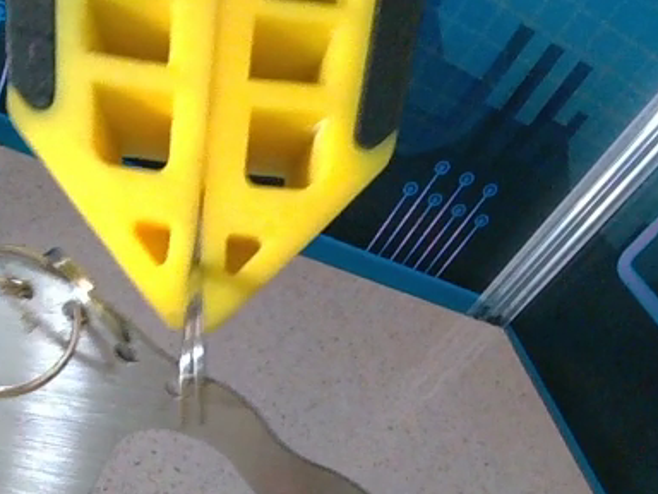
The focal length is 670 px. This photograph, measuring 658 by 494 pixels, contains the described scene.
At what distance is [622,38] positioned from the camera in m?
0.744

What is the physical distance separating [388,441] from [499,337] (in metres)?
0.324

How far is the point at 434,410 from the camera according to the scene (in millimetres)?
635

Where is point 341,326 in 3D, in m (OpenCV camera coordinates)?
(0.012, 0.079, 0.662)

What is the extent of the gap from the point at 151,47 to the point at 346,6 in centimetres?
2.6

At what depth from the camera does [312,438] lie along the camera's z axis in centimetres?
51.3

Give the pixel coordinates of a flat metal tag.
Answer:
(23, 458)

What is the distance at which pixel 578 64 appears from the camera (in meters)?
0.751

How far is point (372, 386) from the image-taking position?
0.611m

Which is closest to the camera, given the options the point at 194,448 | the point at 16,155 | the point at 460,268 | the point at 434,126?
the point at 194,448

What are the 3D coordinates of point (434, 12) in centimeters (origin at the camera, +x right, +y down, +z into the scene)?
(10.3, -23.1, 68.6)

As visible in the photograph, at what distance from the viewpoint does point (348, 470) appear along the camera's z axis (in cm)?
50.8

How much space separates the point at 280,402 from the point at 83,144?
464 millimetres

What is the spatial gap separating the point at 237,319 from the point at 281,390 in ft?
0.257

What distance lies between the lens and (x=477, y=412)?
67.4cm

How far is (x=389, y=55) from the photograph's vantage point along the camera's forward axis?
88mm

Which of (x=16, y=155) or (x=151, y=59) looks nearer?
(x=151, y=59)

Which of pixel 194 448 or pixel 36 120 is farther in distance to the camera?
pixel 194 448
